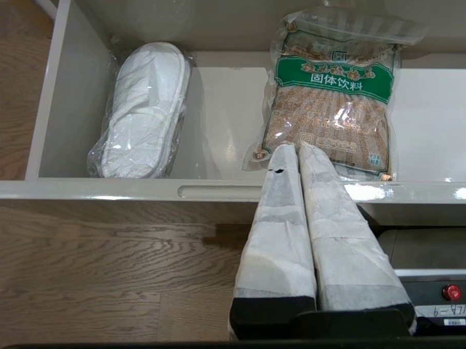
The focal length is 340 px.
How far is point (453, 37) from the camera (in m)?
0.54
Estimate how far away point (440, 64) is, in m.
0.59
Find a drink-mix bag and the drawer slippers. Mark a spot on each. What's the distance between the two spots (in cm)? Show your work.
Drink-mix bag: at (333, 99), depth ≈ 51.6 cm
Drawer slippers: at (143, 108), depth ≈ 48.2 cm
Offset in the image plane ≈ 28.1 cm
Depth offset = 51.6 - 48.2 = 3.4 cm
Distance = √(offset in the image plane² + depth offset²) = √(28.1² + 3.4²) = 28.3 cm
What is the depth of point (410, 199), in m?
0.32
